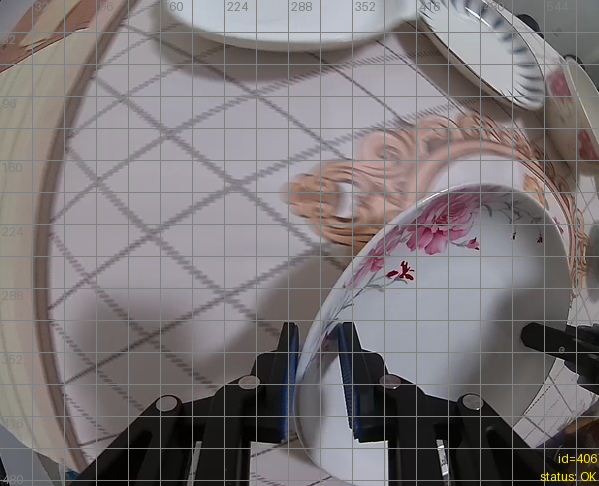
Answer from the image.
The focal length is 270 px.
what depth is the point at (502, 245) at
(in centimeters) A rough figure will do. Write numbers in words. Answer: sixteen centimetres
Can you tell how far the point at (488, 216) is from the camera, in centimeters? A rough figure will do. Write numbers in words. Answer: fifteen centimetres
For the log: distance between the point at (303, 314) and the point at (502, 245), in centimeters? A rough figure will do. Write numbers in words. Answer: fifteen centimetres
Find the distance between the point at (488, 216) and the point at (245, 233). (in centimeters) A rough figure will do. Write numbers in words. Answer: sixteen centimetres
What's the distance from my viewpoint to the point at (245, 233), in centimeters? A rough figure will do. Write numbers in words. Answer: seventeen centimetres
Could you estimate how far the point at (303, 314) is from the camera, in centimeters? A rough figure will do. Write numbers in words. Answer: eighteen centimetres
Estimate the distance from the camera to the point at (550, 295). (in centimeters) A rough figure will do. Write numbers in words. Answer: fifteen centimetres
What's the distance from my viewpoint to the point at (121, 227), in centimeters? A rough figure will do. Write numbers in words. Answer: sixteen centimetres
